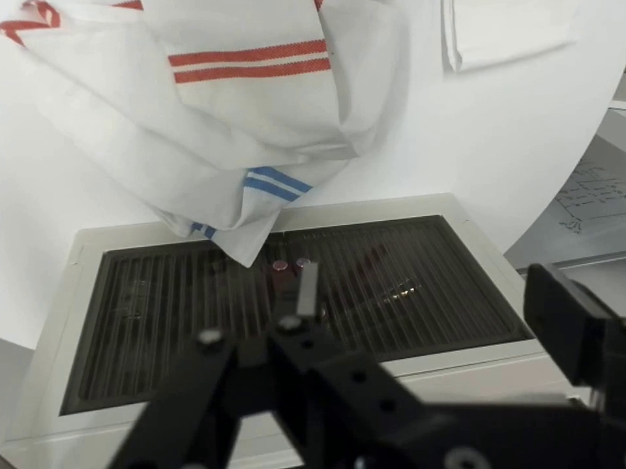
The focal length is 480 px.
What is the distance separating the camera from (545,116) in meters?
0.573

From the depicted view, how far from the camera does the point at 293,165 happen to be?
509 mm

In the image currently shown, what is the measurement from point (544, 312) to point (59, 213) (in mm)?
541

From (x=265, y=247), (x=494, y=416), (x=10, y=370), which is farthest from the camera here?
(x=10, y=370)

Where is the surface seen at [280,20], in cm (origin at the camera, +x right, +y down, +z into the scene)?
(-2.7, -18.2, 40.9)

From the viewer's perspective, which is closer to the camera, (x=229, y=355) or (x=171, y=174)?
(x=229, y=355)

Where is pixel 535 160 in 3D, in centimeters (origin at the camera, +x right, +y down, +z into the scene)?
(29.1, -9.7, 61.4)

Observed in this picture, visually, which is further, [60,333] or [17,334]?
[17,334]

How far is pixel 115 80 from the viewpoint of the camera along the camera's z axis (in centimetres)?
44.3

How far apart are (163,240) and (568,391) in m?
0.435

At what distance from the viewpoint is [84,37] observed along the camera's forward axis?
1.430ft

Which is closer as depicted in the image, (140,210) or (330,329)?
(330,329)

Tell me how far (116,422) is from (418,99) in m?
0.431

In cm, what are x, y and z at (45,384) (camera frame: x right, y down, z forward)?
(-21.5, 12.2, 39.8)

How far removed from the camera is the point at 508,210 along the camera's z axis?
0.660 metres

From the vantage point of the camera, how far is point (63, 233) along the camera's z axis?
56.8 centimetres

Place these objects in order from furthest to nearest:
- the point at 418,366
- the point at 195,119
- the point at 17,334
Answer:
the point at 17,334 > the point at 195,119 > the point at 418,366

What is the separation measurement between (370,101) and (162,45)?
0.706 feet

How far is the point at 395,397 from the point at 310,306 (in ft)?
0.156

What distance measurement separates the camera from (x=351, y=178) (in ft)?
1.919

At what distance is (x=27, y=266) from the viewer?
1.920 feet

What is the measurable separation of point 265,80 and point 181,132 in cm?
9.2

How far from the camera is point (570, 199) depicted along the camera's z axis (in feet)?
3.897
